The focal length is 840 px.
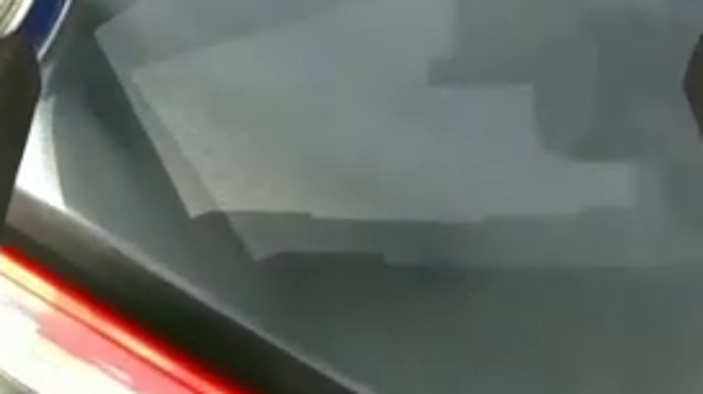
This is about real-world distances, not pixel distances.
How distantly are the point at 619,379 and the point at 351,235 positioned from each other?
4.6 cm

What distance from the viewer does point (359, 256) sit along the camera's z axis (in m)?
0.14

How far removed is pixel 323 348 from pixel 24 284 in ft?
0.16

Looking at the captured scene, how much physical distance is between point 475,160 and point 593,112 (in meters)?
0.02

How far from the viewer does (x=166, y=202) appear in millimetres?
137

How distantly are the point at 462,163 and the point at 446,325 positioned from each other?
0.03 m

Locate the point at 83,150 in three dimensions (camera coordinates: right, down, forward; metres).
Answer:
(-0.044, -0.008, 0.137)

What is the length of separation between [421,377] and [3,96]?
75mm

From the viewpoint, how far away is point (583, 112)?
0.458 feet

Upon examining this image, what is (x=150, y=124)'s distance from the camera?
13.8 centimetres

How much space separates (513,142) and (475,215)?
0.01 m

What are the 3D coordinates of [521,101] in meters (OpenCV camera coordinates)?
(0.028, -0.016, 0.139)

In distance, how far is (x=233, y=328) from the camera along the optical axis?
0.447ft

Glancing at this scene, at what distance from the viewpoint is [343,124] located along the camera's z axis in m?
0.14

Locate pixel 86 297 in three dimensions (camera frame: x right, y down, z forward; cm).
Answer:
(-4.2, 1.6, 13.6)

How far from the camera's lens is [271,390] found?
13.7cm

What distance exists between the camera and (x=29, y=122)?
0.430 feet

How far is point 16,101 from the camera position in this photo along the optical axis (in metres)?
0.12
